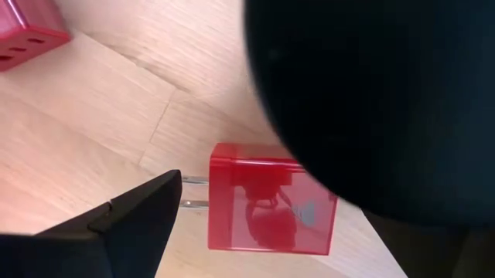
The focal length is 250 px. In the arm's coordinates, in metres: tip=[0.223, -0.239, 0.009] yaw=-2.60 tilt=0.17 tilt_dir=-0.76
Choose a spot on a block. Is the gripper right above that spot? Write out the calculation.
Block: pixel (270, 212)
Going straight down, the gripper lands at: (269, 181)
Gap right in the image ≈ 0.001 m
Gap up in the image ≈ -0.014 m
Image right, in the arm's axes = (cos(yaw), sin(yaw)) = (cos(-2.60), sin(-2.60)) = (-0.857, -0.516)
Image up, in the arm's axes = (-sin(yaw), cos(yaw)) = (0.516, -0.857)
Move = gap right × image right + gap up × image up = 0.001 × (-0.857, -0.516) + (-0.014) × (0.516, -0.857) = (-0.008, 0.011) m
Goal = tip + move = (0.223, -0.239) + (-0.008, 0.011) = (0.215, -0.228) m
Distance to move = √((-0.008)² + 0.011²) = 0.014 m
Lined up (within 0.02 m)? 0.014 < 0.02, so yes
